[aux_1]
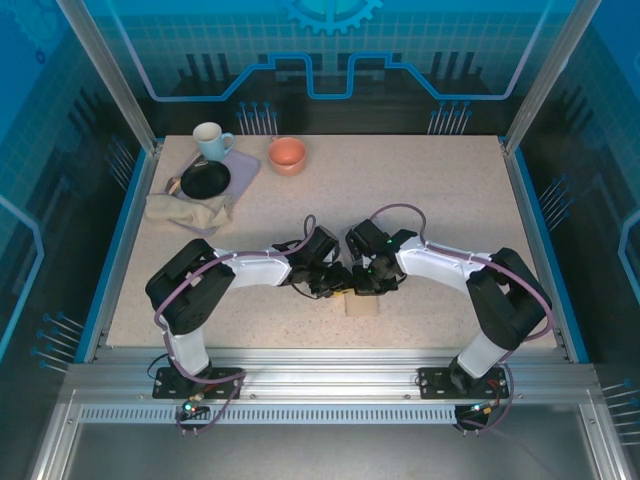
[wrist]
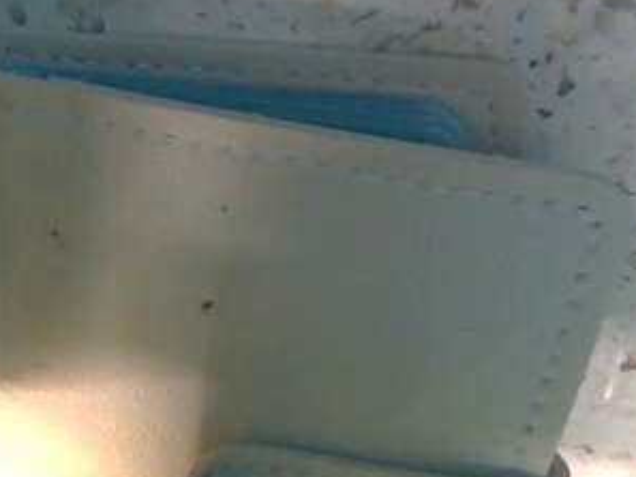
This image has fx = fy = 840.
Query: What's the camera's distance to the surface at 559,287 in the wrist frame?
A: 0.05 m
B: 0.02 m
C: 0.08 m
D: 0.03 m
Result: C: 0.08 m
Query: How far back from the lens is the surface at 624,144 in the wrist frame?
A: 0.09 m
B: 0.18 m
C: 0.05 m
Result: A: 0.09 m
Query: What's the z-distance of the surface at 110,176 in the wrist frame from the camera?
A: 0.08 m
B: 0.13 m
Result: A: 0.08 m
